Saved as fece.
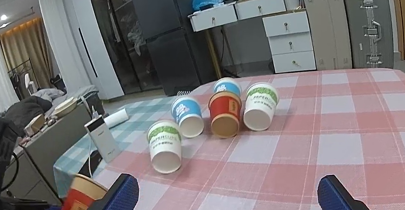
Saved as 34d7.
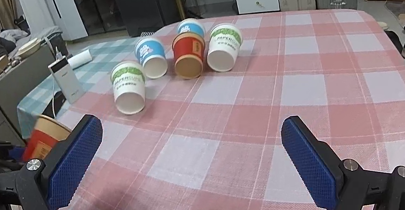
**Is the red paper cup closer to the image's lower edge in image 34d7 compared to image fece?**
No.

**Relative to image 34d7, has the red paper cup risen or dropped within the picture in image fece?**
Dropped.

